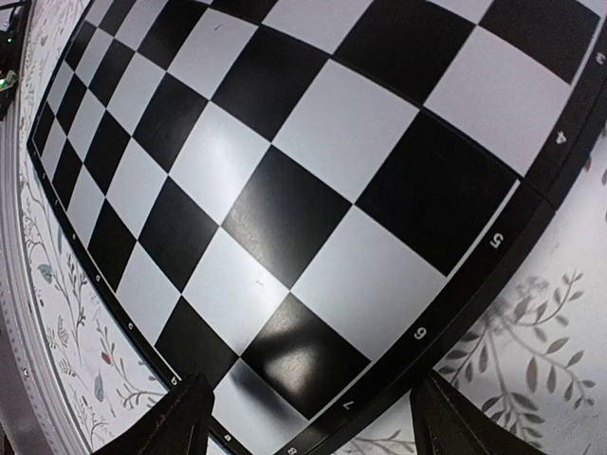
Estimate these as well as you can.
Reaching the black-and-grey checked chessboard at <281, 175> means the fingers travel 8 millimetres to the left, 60 millimetres up and 30 millimetres forward.
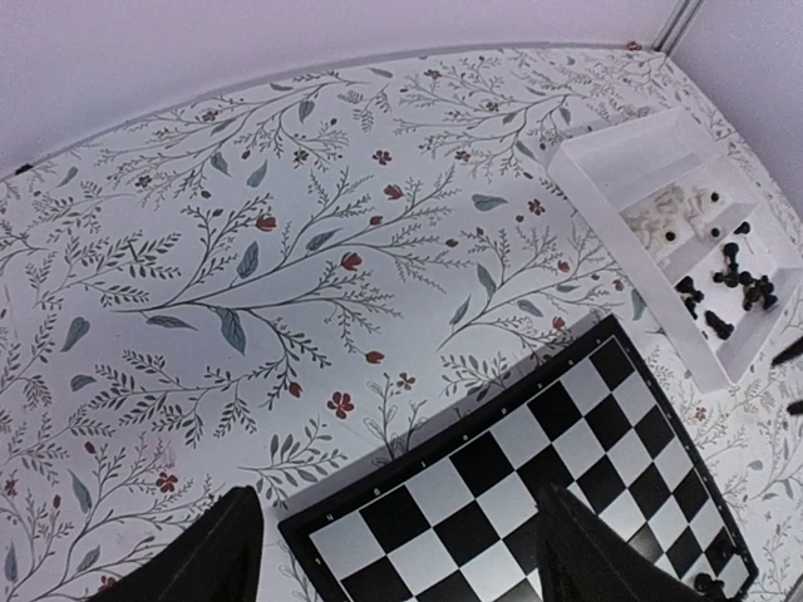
Reaching the white tray at <609, 169> means the fingers travel 217 millimetres to the right, 35 millimetres up and 350 millimetres forward.
